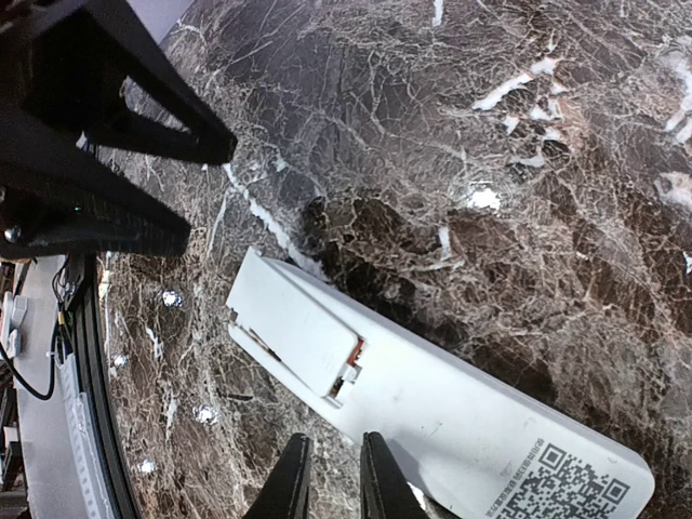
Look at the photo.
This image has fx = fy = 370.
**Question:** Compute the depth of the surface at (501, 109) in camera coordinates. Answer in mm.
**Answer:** 118 mm

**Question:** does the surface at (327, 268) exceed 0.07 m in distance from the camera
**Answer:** yes

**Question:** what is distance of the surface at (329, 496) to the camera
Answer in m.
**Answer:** 0.121 m

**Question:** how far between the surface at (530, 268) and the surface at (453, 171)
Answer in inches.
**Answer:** 1.7 in

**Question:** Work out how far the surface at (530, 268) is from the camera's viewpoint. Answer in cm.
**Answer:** 10.3 cm

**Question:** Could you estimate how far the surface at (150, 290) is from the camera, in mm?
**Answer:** 228 mm

